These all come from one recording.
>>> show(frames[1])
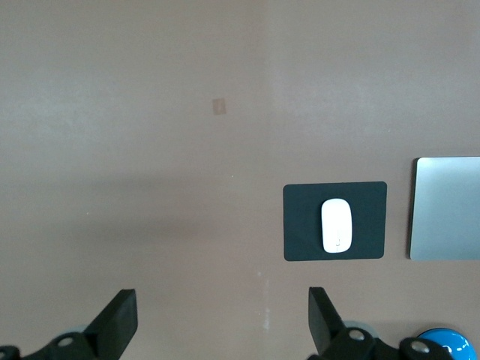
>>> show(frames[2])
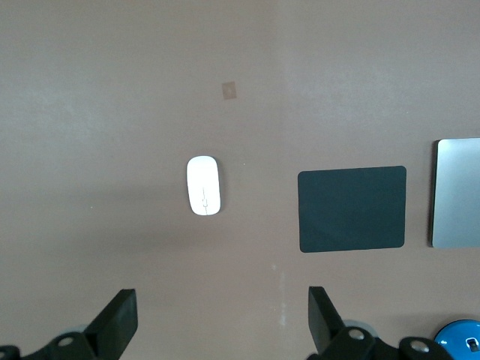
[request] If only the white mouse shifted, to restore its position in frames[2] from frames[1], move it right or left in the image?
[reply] Left
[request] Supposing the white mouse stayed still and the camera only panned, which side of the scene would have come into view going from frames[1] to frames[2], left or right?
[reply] Right
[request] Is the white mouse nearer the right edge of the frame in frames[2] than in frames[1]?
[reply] No
